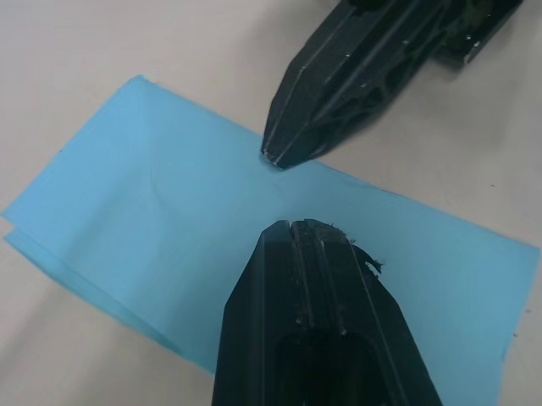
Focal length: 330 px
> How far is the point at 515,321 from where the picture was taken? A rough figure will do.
Maybe 8 cm.
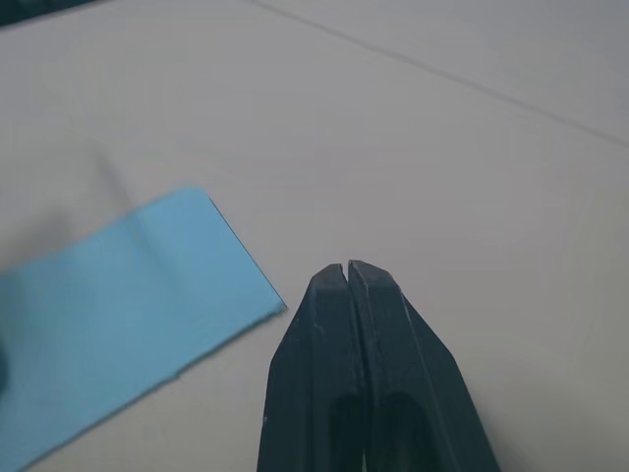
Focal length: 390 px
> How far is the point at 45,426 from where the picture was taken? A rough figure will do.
Maybe 10 cm.
